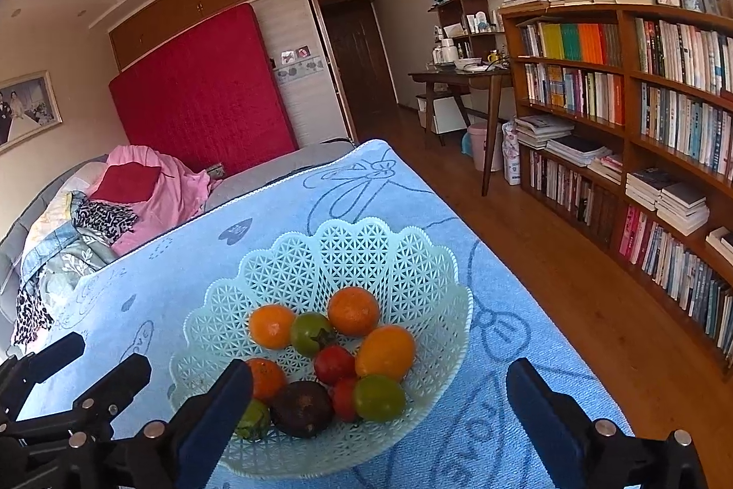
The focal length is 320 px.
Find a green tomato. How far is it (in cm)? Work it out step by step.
Pixel: (379, 395)
Opposite edges: (353, 398), (405, 398)
Apparent size = 405 - 353 = 52 px
Actual size ≈ 2.9 cm
Depth = focal length · actual size / apparent size = 320 · 2.9 / 52 = 17.8 cm
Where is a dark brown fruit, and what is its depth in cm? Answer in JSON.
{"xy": [302, 407], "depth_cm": 18.2}
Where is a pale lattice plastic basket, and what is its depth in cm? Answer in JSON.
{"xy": [410, 274], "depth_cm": 25.0}
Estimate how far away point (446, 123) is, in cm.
265.3
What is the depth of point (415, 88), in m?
3.85
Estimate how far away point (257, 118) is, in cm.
270.2
